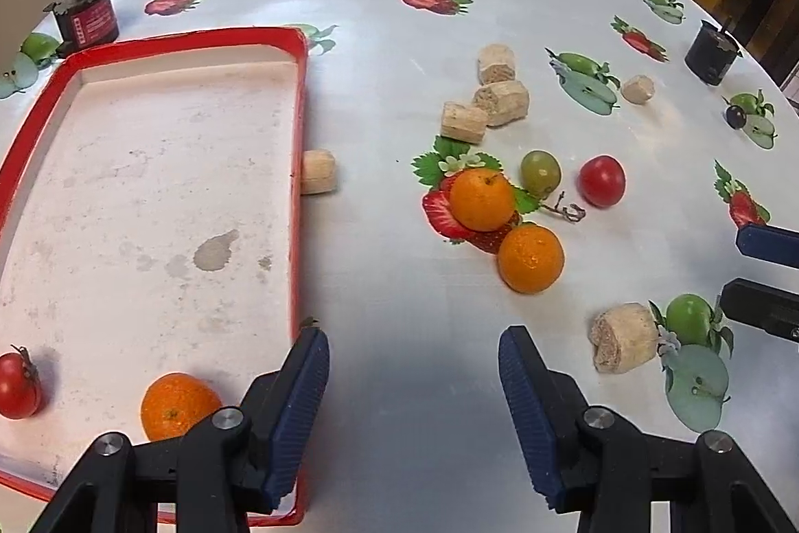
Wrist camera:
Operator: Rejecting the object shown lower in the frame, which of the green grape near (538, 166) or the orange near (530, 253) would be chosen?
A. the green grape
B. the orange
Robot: A. the green grape
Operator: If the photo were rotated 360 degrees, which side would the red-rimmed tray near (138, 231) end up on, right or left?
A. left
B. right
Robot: A. left
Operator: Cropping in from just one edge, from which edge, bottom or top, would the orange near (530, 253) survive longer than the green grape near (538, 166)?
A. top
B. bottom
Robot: A. top
